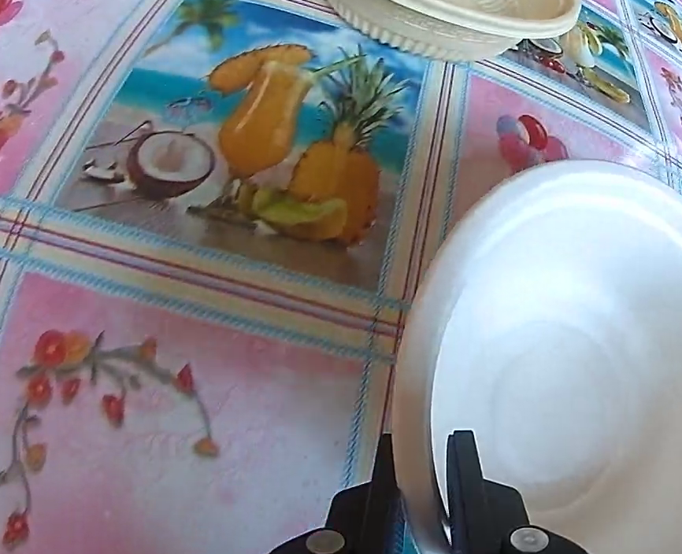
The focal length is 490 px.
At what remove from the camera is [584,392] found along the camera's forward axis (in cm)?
15.1

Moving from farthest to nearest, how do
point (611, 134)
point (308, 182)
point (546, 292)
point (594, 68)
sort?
point (594, 68), point (611, 134), point (308, 182), point (546, 292)

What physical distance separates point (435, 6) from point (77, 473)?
0.202 m

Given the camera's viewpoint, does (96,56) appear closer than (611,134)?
Yes

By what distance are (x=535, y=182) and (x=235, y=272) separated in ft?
0.323

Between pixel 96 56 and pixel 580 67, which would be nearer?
pixel 96 56

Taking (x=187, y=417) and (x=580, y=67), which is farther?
(x=580, y=67)

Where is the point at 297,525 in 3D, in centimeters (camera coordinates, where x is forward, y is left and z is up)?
(13.4, 1.6, -7.5)

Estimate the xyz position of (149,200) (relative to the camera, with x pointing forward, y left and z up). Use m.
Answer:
(0.164, 0.069, 0.028)

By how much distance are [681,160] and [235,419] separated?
11.63 inches

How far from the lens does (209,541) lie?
0.414 ft

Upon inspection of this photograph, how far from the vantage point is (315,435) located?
0.480ft

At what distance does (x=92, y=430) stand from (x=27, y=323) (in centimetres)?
4.3

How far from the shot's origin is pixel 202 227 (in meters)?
0.164

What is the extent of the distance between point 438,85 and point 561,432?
0.161 metres

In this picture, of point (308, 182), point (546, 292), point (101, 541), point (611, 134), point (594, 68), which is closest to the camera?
point (101, 541)

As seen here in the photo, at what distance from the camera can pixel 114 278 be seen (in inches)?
5.93

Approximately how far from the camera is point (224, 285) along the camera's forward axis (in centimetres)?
15.8

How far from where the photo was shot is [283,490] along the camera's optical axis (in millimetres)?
138

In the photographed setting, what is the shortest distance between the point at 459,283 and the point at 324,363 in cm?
5.9

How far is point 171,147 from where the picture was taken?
17.3 cm

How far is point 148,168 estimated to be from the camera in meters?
0.168

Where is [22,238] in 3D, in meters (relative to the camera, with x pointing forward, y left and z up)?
(0.148, 0.116, 0.016)
